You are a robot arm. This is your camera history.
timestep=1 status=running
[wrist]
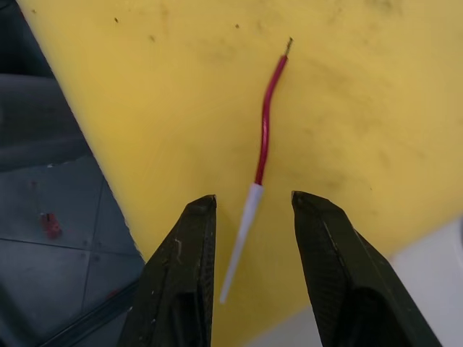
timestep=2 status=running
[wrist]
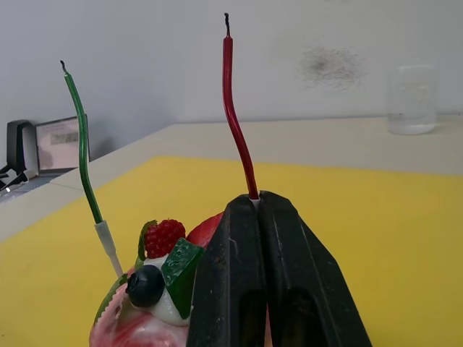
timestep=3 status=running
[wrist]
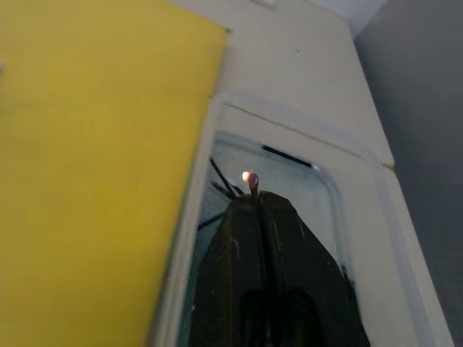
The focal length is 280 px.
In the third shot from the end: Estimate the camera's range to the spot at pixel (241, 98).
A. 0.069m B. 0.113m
B. 0.113m
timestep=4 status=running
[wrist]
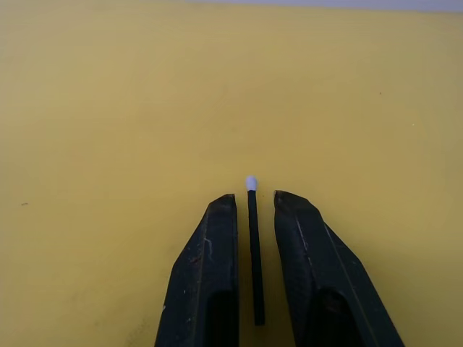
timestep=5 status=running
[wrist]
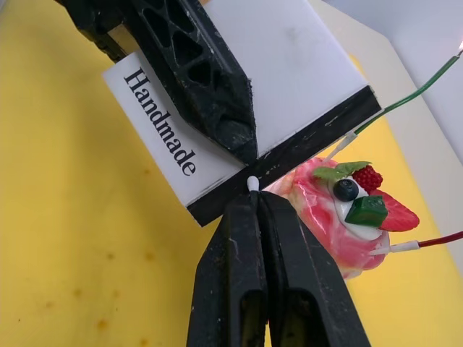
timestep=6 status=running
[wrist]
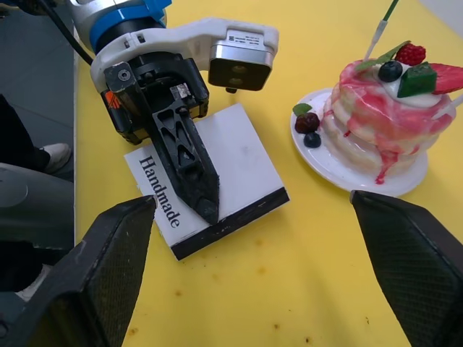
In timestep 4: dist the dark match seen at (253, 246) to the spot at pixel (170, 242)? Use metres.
0.027m
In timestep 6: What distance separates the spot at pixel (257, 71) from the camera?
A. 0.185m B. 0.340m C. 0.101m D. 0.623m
A. 0.185m
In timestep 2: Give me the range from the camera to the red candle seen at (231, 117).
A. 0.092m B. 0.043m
A. 0.092m
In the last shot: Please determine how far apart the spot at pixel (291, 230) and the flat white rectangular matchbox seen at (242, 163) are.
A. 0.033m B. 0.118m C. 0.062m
C. 0.062m
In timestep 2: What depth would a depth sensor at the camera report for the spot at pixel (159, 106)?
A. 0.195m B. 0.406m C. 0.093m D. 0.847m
D. 0.847m
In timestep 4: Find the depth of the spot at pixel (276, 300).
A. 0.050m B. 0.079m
B. 0.079m
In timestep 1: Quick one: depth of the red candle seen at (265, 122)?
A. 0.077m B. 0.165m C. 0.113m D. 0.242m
C. 0.113m
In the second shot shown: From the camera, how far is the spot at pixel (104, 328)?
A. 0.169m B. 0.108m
B. 0.108m
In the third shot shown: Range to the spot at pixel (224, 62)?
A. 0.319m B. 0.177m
A. 0.319m
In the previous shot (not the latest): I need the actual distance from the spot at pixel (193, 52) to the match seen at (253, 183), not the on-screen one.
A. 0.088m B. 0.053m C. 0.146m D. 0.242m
B. 0.053m
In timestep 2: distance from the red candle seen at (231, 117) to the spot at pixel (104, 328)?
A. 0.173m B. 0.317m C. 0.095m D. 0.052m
C. 0.095m
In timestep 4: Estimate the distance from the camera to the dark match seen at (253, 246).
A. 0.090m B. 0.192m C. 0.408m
A. 0.090m
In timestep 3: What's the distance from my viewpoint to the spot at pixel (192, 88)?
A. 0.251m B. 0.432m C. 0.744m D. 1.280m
A. 0.251m
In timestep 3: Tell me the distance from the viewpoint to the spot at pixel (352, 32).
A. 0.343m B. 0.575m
B. 0.575m
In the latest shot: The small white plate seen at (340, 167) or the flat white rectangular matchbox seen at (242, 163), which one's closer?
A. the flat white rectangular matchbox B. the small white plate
A. the flat white rectangular matchbox
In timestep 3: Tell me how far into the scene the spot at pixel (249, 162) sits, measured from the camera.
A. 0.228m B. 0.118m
A. 0.228m
